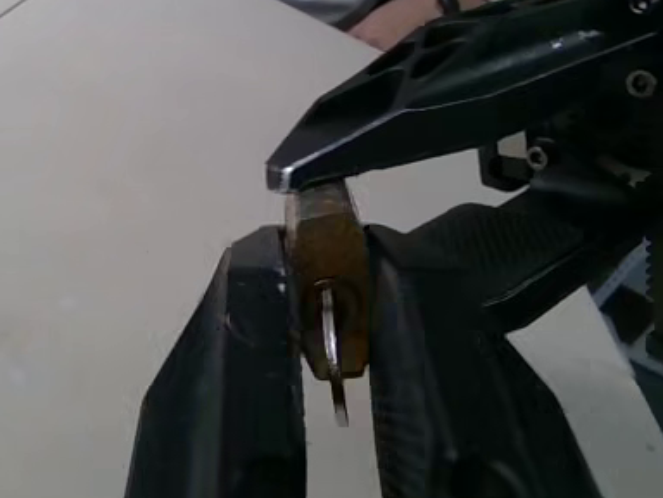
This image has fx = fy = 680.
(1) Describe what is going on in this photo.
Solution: Black gripper jaws meet around a small, worn, brownish metal object that looks like a padlock, with a thin silvery key sticking out of it. Another black gripper reaches in from the right and touches the top of the object. Behind them is a plain pale surface, with a bit of someone's skin visible at the top edge.
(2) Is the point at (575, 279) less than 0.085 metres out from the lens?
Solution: nope
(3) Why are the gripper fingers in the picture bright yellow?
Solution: They aren't yellow; the gripper fingers are black.
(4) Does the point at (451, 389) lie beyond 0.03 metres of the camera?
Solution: yep
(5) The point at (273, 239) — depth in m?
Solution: ~0.091 metres
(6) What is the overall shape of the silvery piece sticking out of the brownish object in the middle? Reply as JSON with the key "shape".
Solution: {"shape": "thin and elongated"}
